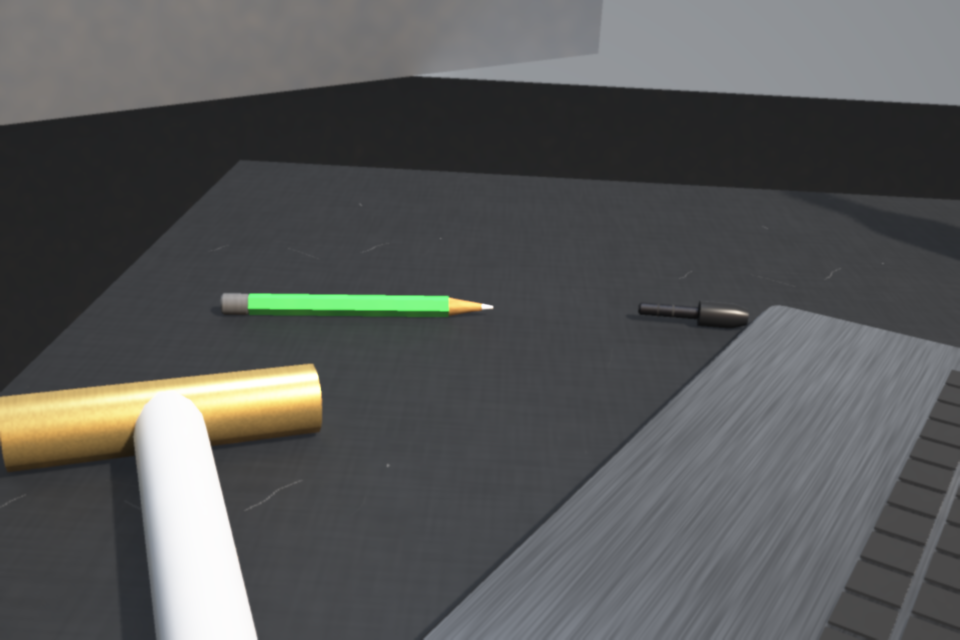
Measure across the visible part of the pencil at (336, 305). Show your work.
Physical size: about 13.2 cm
Endpoints: (220, 304), (492, 307)
Apparent size = sqrt((492 - 220)^2 + (307 - 304)^2) = 272 px
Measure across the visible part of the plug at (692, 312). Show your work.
Physical size: about 5.3 cm
Endpoints: (638, 308), (747, 317)
Apparent size = sqrt((747 - 638)^2 + (317 - 308)^2) = 109 px
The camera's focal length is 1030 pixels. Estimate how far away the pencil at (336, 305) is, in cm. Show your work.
Distance = focal length * physical size / apparent size = 1030 * 13.2 / 272 = 50.0 cm
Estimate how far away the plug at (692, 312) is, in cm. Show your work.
Distance = focal length * physical size / apparent size = 1030 * 5.3 / 109 = 50.1 cm
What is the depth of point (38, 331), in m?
2.073
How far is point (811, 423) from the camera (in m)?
0.403
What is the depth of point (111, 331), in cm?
48.1
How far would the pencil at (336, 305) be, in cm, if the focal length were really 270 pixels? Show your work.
Distance = focal length * physical size / apparent size = 270 * 13.2 / 272 = 13.1 cm
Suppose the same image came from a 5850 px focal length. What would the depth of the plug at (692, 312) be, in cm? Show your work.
Distance = focal length * physical size / apparent size = 5850 * 5.3 / 109 = 284.4 cm
